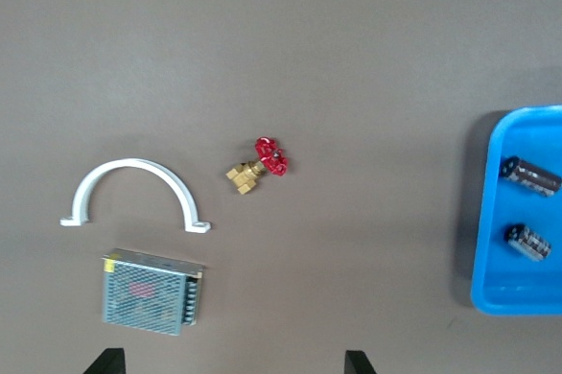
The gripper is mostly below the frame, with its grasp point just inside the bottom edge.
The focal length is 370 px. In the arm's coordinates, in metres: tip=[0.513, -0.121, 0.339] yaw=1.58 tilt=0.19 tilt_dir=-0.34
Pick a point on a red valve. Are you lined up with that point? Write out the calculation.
Red valve: pixel (270, 155)
Spot straight below the gripper: (266, 208)
Error right in the picture ≈ 0.008 m
Error up in the picture ≈ 0.072 m
Picture right, in the arm's axes = (cos(yaw), sin(yaw)) = (cos(1.58), sin(1.58)) = (-0.009, 1.000)
Picture up, in the arm's axes = (-sin(yaw), cos(yaw)) = (-1.000, -0.009)
Move = error right * picture right + error up * picture up = 0.008 * (-0.009, 1.000) + 0.072 * (-1.000, -0.009) = (-0.072, 0.007) m
New position = tip + move = (0.513, -0.121) + (-0.072, 0.007) = (0.441, -0.114) m
Length of the move = sqrt((-0.072)^2 + 0.007^2) = 0.072 m
Lined up (within 0.02 m)? 0.072 >= 0.02, so no
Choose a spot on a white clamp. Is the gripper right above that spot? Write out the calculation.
White clamp: pixel (79, 218)
Spot straight below the gripper: (266, 208)
Error right in the picture ≈ -0.252 m
Error up in the picture ≈ -0.007 m
Picture right, in the arm's axes = (cos(yaw), sin(yaw)) = (cos(1.58), sin(1.58)) = (-0.009, 1.000)
Picture up, in the arm's axes = (-sin(yaw), cos(yaw)) = (-1.000, -0.009)
Move = error right * picture right + error up * picture up = -0.252 * (-0.009, 1.000) + (-0.007) * (-1.000, -0.009) = (0.009, -0.252) m
New position = tip + move = (0.513, -0.121) + (0.009, -0.252) = (0.522, -0.373) m
Length of the move = sqrt(0.009^2 + (-0.252)^2) = 0.252 m
Lined up (within 0.02 m)? 0.252 >= 0.02, so no
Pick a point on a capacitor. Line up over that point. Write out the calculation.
Capacitor: pixel (516, 170)
Spot straight below the gripper: (266, 208)
Error right in the picture ≈ 0.297 m
Error up in the picture ≈ 0.050 m
Picture right, in the arm's axes = (cos(yaw), sin(yaw)) = (cos(1.58), sin(1.58)) = (-0.009, 1.000)
Picture up, in the arm's axes = (-sin(yaw), cos(yaw)) = (-1.000, -0.009)
Move = error right * picture right + error up * picture up = 0.297 * (-0.009, 1.000) + 0.050 * (-1.000, -0.009) = (-0.053, 0.297) m
New position = tip + move = (0.513, -0.121) + (-0.053, 0.297) = (0.460, 0.176) m
Length of the move = sqrt((-0.053)^2 + 0.297^2) = 0.302 m
Lined up before the move (within 0.02 m)? 0.302 >= 0.02, so no
